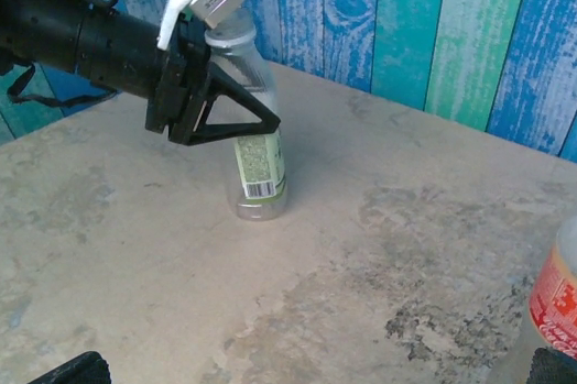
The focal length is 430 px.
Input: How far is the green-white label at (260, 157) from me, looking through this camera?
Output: The distance between the lens and the green-white label at (260, 157) is 396 mm.
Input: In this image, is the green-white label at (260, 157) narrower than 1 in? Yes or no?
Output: no
